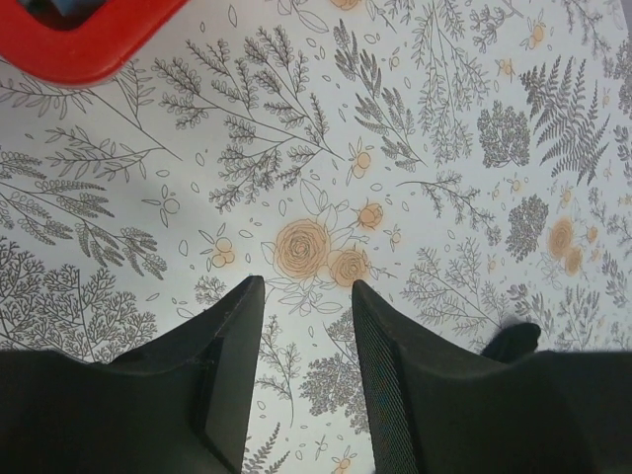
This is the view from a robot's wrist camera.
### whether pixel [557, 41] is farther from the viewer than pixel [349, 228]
Yes

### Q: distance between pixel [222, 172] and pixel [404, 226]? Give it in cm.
14.0

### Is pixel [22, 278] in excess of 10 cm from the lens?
Yes

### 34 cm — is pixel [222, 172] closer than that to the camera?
Yes

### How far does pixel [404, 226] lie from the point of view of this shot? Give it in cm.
28.5

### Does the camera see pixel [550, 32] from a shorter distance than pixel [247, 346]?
No

